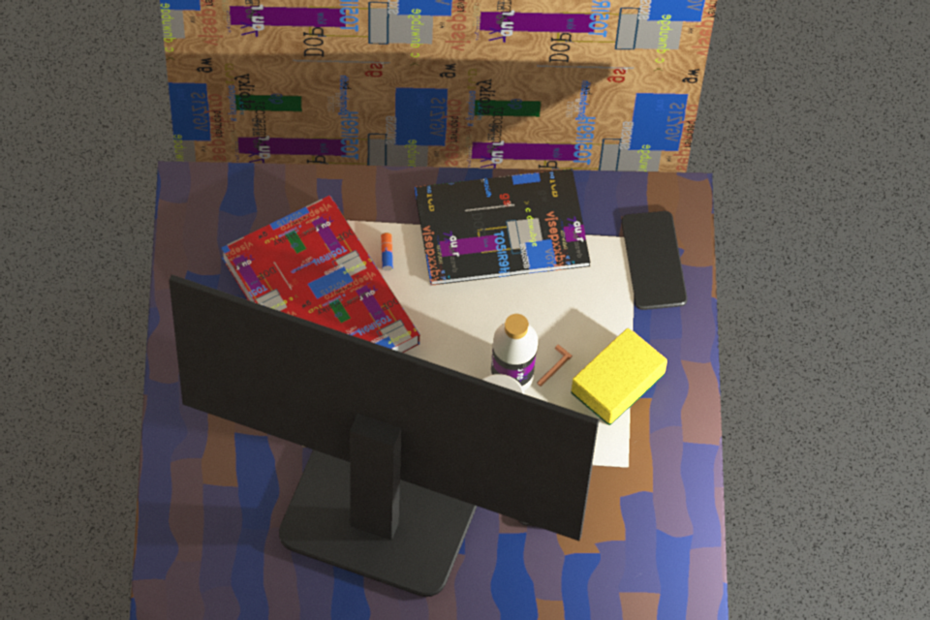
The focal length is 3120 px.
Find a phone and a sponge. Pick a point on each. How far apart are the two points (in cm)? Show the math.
Phone: pixel (654, 260), depth: about 409.1 cm
Sponge: pixel (618, 376), depth: about 397.1 cm
Difference across the image: about 15.9 cm
Depth difference = 409.1 - 397.1 = 12.0 cm
Distance = sqrt(difference across the image^2 + depth difference^2) = sqrt(15.9^2 + 12.0^2) = 19.9 cm
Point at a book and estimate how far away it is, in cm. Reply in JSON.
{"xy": [320, 276], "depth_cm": 403.9}
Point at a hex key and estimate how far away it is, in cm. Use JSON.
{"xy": [556, 366], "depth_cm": 401.1}
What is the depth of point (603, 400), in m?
3.954
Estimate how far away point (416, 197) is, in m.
4.130
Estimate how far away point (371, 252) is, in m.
4.090
